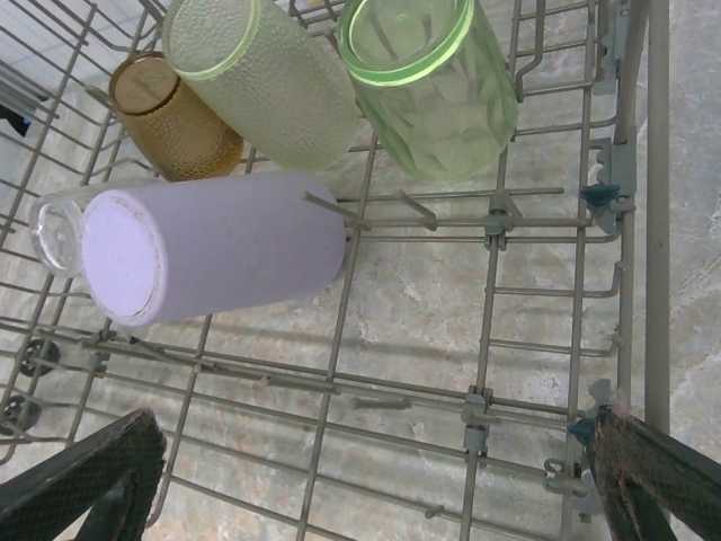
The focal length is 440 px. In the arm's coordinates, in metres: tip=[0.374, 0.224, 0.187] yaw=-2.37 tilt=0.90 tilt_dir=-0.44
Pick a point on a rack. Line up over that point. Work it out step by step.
Rack: at (354, 455)
Spot straight below the gripper: (505, 437)
Offset right in the image ≈ -0.093 m
Offset up in the image ≈ -0.010 m
Image right, in the arm's axes = (cos(yaw), sin(yaw)) = (cos(-2.37), sin(-2.37)) = (-0.717, -0.697)
Image up, in the arm's axes = (-sin(yaw), cos(yaw)) = (0.697, -0.717)
Move = offset right × image right + offset up × image up = -0.093 × (-0.717, -0.697) + (-0.010) × (0.697, -0.717) = (0.060, 0.072) m
Goal = tip + move = (0.374, 0.224) + (0.060, 0.072) = (0.434, 0.296) m
Distance to move = √(0.060² + 0.072²) = 0.094 m
Already lined up (within 0.02 m)? 0.094 ≥ 0.02, so no
